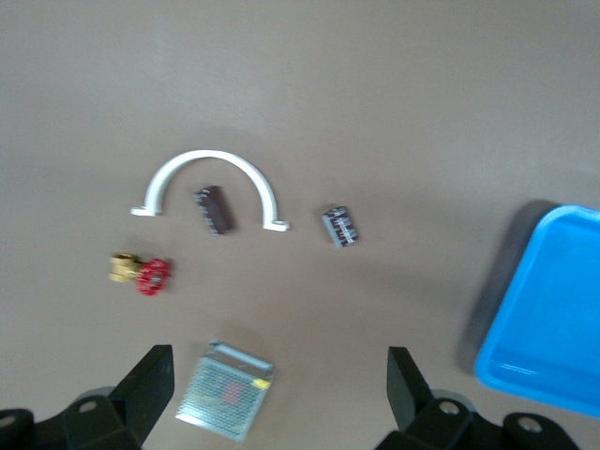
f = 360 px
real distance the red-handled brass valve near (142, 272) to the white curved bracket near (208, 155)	17 centimeters
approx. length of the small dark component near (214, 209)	6 centimeters
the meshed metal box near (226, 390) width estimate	10 centimeters
